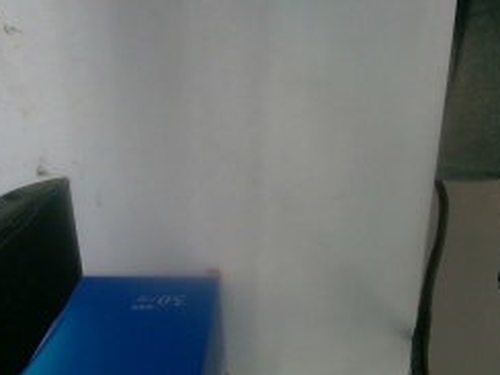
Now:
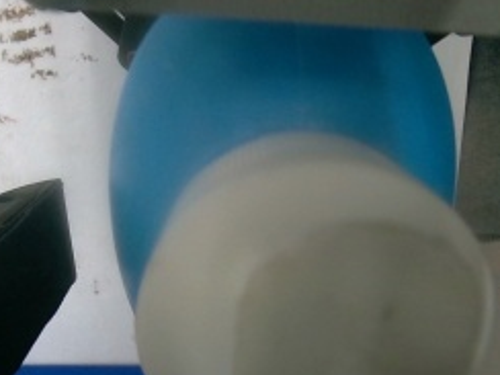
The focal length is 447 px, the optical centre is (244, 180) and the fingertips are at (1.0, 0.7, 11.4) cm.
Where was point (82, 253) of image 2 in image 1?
[85, 168]
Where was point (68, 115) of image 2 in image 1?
[71, 26]
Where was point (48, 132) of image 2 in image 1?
[52, 43]
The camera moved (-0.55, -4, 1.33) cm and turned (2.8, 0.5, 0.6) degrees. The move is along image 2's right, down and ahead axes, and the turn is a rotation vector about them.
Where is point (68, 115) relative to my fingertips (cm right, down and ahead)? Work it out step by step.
In image 1: (71, 26)
Lens distortion: small
With the camera's turn undone = (71, 26) rotated by (-2.8, -0.5, -0.6) degrees = (68, 51)
Disparity in y = 51 - 115 = -64 px
Pixels from centre = 51 - 180 = -129 px
Depth = (focal length * move down - pixels from centre * move ahead) / disparity = (447 * (-4) - (-129) * 1.33) / (-64) = (-1788 - (-171.57)) / (-64) = -1616.43 / (-64) = 25.3 cm
Right of the camera = (x - centre x) * depth / focal length = (68 - 244) * 25.3 / 447 = -10.0 cm
Down from the camera = (y - centre y) * depth / focal length = (115 - 180) * 25.3 / 447 = -3.7 cm
From the fingertips = (right, down, depth) - fingertips = (-10.0, -3.7, 25.3) - (1.0, 0.7, 11.4) = (-11.0, -4.4, 13.9) cm
If I closed now, would that point be between the fingertips? no
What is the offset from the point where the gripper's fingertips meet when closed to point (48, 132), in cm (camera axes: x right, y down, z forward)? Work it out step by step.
In image 1: (52, 43)
Lens distortion: small
With the camera's turn undone = (52, 43) rotated by (-2.8, -0.5, -0.6) degrees = (49, 68)
Disparity in y = 68 - 132 = -64 px
Pixels from centre = 68 - 180 = -112 px
Depth = (focal length * move down - pixels from centre * move ahead) / disparity = (447 * (-4) - (-112) * 1.33) / (-64) = (-1788 - (-148.96)) / (-64) = -1639.04 / (-64) = 25.6 cm
Right of the camera = (x - centre x) * depth / focal length = (48 - 244) * 25.6 / 447 = -11.2 cm
Down from the camera = (y - centre y) * depth / focal length = (132 - 180) * 25.6 / 447 = -2.7 cm
From the fingertips = (right, down, depth) - fingertips = (-11.2, -2.7, 25.6) - (1.0, 0.7, 11.4) = (-12.2, -3.4, 14.2) cm
If I closed now, would that point be between the fingertips? no
